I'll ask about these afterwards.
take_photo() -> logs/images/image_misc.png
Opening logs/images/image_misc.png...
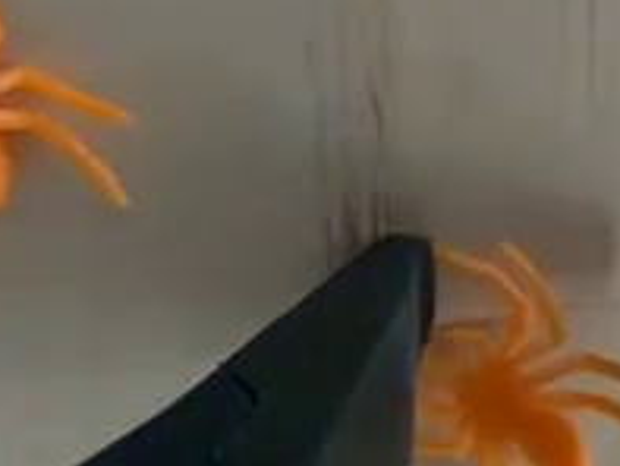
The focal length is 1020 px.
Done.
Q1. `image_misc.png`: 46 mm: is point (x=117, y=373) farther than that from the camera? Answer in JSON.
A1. {"result": true}

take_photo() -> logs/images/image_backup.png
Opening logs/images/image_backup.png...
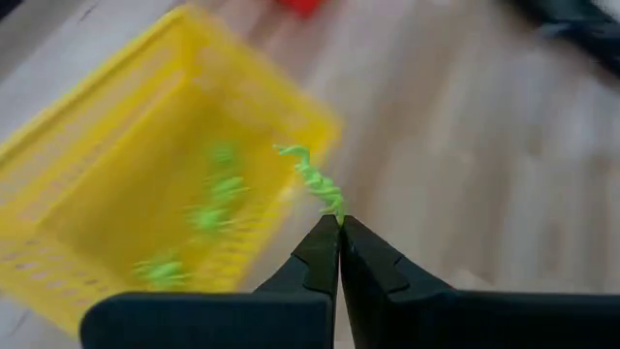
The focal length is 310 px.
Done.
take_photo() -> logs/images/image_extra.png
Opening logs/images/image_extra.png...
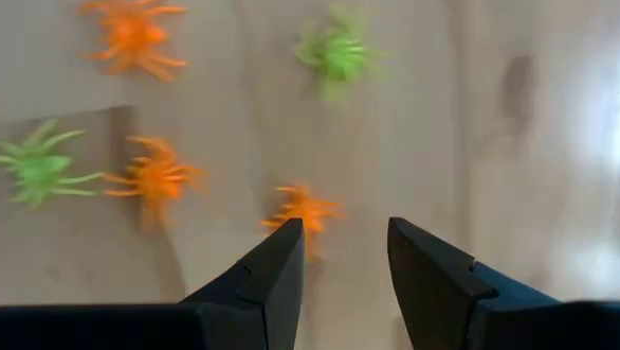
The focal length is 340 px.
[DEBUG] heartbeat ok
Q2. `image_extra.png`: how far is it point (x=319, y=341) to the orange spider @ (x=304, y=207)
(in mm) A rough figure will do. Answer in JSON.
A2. {"result_mm": 70}

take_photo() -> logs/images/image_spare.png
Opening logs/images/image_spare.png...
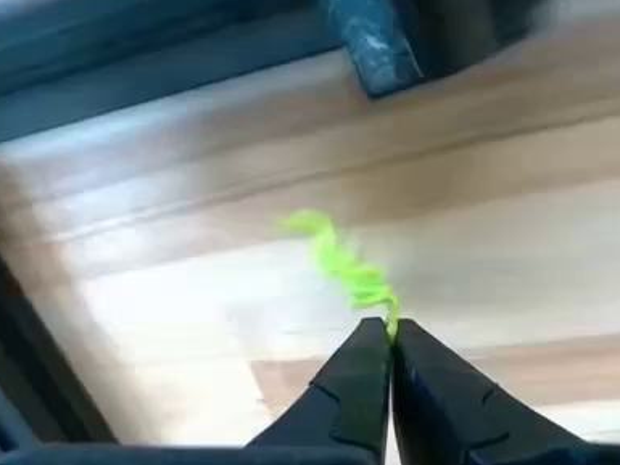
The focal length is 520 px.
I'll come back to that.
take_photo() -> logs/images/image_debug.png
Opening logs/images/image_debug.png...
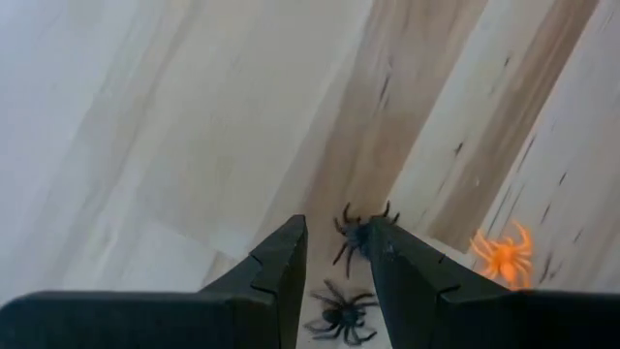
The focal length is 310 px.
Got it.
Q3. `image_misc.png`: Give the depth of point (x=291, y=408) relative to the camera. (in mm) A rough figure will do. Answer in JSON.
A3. {"result_mm": 71}

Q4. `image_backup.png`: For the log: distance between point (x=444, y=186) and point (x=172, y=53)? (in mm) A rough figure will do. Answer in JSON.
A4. {"result_mm": 233}

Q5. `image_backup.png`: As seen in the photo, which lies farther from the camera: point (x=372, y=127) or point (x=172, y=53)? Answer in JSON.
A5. {"result": "point (x=372, y=127)"}

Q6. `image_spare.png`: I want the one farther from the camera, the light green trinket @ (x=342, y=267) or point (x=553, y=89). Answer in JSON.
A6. {"result": "light green trinket @ (x=342, y=267)"}

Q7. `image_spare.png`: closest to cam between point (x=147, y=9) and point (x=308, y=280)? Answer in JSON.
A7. {"result": "point (x=147, y=9)"}

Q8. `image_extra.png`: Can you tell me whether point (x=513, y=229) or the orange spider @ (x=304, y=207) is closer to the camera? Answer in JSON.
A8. {"result": "orange spider @ (x=304, y=207)"}

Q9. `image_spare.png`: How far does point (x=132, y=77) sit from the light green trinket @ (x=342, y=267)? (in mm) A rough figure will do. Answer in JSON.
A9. {"result_mm": 56}

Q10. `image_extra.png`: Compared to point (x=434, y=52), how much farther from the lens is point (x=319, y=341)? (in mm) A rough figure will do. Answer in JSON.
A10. {"result_mm": 28}

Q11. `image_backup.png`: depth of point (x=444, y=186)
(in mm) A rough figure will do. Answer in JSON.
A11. {"result_mm": 275}

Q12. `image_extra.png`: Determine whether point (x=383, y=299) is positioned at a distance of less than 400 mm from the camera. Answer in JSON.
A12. {"result": true}

